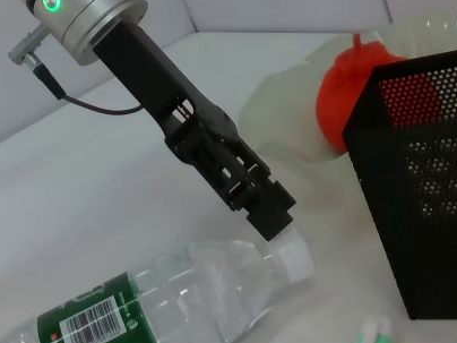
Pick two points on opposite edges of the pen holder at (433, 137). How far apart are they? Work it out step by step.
Physical span ≈ 12.9 cm
Opposite edges: (433, 56), (433, 318)
Span in pixels = 318 − 56 = 262 px
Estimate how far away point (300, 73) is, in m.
0.563
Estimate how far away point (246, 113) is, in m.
0.527
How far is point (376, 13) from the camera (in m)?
0.719
